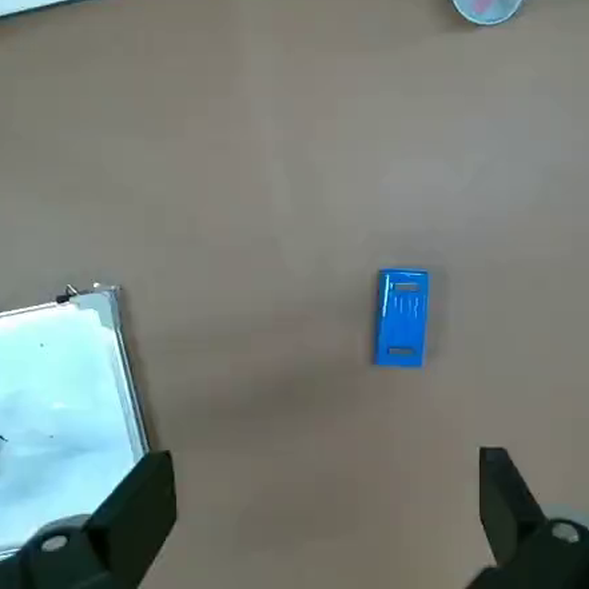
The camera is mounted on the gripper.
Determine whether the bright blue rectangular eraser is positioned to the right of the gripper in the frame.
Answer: yes
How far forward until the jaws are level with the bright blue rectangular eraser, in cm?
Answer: 40.9 centimeters
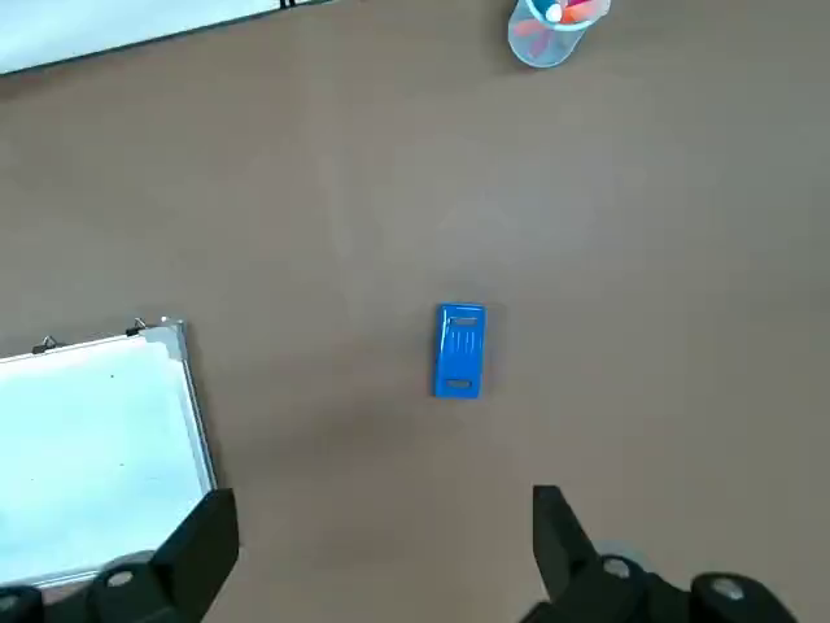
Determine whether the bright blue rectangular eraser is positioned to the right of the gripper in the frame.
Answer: yes
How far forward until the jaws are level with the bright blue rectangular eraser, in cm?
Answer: 41.4 centimeters
